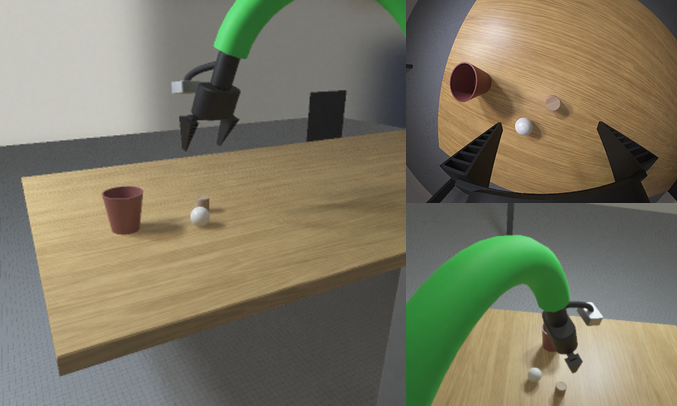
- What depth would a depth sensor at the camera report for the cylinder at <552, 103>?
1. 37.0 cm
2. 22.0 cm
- 2
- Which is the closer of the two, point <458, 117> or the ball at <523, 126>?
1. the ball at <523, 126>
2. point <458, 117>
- 1
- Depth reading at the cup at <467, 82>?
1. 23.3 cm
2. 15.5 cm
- 1
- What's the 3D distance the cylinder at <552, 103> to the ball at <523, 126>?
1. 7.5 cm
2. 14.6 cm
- 1
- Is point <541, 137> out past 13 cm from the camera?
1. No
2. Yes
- 2
